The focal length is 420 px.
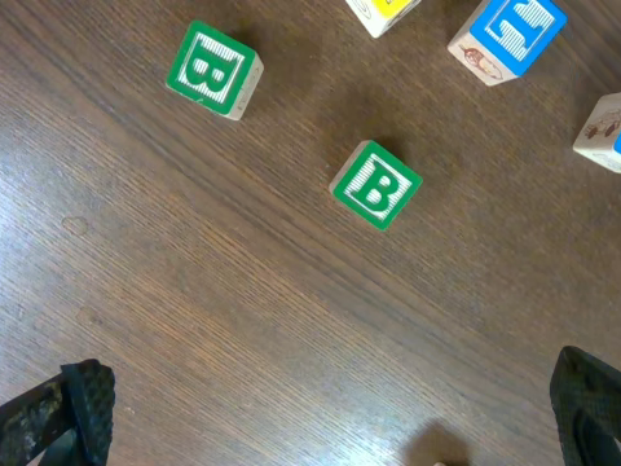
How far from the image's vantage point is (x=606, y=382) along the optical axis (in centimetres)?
7.2

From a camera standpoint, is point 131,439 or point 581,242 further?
point 131,439

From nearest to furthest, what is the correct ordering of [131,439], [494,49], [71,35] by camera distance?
1. [494,49]
2. [71,35]
3. [131,439]

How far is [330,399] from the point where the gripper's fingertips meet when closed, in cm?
16.0

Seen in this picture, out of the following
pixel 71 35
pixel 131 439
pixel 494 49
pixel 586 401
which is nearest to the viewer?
pixel 586 401

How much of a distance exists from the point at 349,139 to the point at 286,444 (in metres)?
0.180

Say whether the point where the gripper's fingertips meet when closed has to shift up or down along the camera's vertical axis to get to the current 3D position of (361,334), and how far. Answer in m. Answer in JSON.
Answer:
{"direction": "down", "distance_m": 0.023}

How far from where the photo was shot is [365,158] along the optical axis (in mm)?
186

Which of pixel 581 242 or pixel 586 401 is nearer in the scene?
pixel 586 401

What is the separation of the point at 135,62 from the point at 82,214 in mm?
83

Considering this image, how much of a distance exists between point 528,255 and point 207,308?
0.177 m

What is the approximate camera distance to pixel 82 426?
7.8cm

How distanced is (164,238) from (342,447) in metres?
0.159

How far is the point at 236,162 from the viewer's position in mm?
217

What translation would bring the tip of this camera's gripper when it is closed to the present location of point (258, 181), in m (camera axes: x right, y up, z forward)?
(-0.028, 0.060, 0.123)

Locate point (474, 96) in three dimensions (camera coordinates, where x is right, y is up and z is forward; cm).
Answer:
(8.3, 6.9, 20.9)

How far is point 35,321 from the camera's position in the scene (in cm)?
23.5

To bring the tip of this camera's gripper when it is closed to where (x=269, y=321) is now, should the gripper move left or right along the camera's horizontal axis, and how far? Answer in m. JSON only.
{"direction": "left", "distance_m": 0.024}

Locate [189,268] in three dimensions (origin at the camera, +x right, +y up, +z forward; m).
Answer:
(-0.065, -0.019, 0.228)

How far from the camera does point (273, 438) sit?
0.248 m

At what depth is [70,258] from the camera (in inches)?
8.96

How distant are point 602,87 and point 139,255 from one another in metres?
0.255

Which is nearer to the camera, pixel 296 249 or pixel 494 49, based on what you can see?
pixel 494 49

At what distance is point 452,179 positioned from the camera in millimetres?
217

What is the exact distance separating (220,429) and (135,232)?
0.124m

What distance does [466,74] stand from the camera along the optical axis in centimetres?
20.7

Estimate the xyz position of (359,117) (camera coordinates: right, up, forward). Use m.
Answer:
(0.025, 0.058, 0.212)
